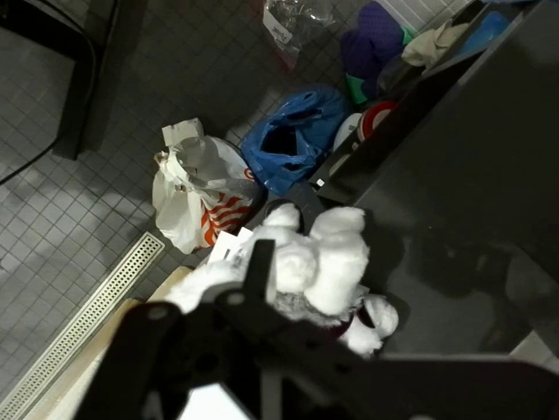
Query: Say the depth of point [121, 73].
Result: 4.2 feet
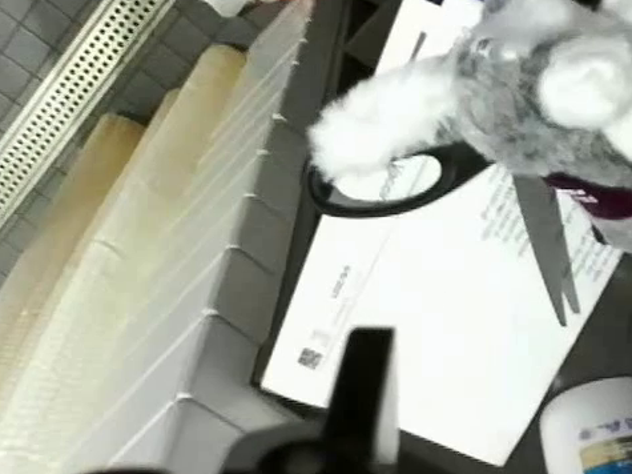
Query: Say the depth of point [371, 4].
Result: 4.2 feet
